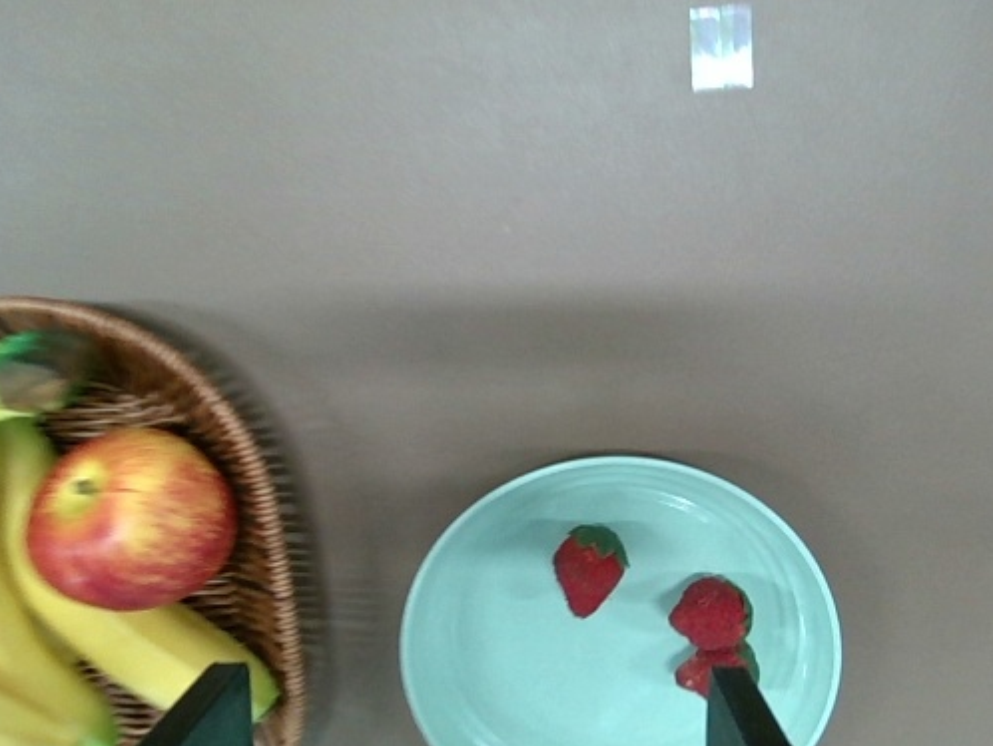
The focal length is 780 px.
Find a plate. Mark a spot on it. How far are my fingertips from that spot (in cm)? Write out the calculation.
Where the fingertips would meet: pixel (482, 681), depth ≈ 16.4 cm
Plate: pixel (557, 715), depth ≈ 38.3 cm
Forward = object depth − fingertip depth = 38.3 − 16.4 = 21.9 cm
Right of the fingertips ≈ 2.4 cm
Down from the fingertips ≈ 9.9 cm
Straight-line distance = √(forward² + right² + down²) = √(21.9² + 2.4² + 9.9²) = 24.2 cm
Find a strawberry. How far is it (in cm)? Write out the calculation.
Position in the image: (589, 561)
Opposite edges: (565, 594), (613, 533)
Span in the image = √((613 − 565)² + (594 − 533)²) = 78 px
True span ≈ 3.4 cm
Distance from the camera = focal length × true span / span in the image = 780 × 3.4 / 78 = 34.0 cm
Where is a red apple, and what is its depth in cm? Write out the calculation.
Position in the image: (132, 521)
Opposite edges: (131, 429), (131, 609)
Span in the image = 609 − 429 = 180 px
True span ≈ 7.2 cm
Distance from the camera = focal length × true span / span in the image = 780 × 7.2 / 180 = 31.2 cm
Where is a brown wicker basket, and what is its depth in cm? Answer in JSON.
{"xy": [150, 381], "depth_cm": 33.9}
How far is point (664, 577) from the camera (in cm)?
36.0
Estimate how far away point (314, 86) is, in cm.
31.9
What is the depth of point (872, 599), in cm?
35.7
